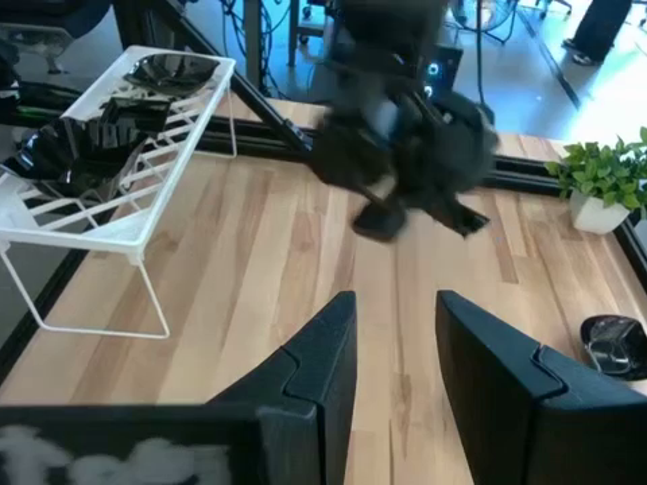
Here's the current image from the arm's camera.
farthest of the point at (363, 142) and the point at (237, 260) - the point at (237, 260)
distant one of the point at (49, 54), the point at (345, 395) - the point at (49, 54)
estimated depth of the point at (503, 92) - 2.86 meters
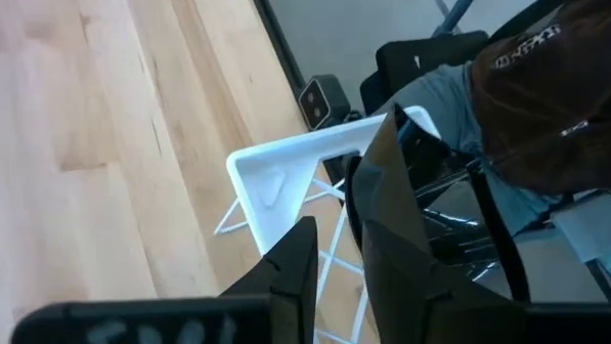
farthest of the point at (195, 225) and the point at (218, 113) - the point at (218, 113)
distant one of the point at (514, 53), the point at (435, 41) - the point at (435, 41)
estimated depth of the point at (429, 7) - 1.78 meters
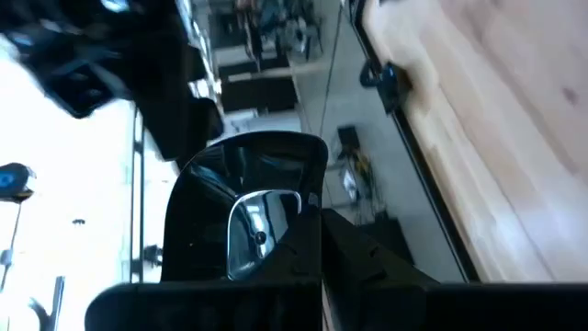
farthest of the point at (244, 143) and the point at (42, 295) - the point at (42, 295)
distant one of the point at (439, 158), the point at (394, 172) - the point at (394, 172)
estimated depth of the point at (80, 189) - 2.68 meters
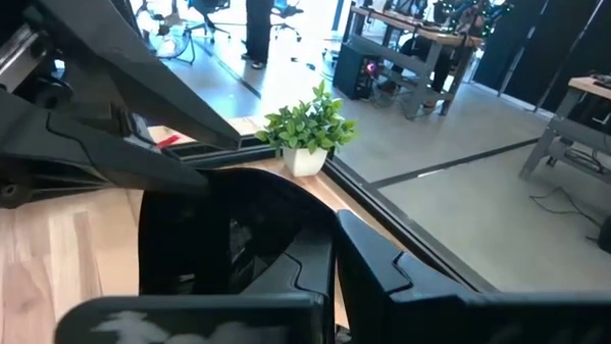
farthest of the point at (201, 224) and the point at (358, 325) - the point at (201, 224)
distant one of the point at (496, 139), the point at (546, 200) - the point at (496, 139)
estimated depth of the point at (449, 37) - 3.02 meters
